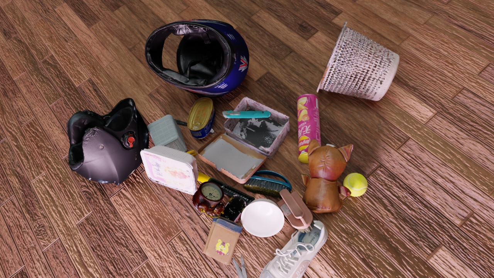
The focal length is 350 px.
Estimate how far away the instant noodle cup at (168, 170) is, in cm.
104.8
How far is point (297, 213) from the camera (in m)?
0.899
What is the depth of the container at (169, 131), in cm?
113.4
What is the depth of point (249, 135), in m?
1.034
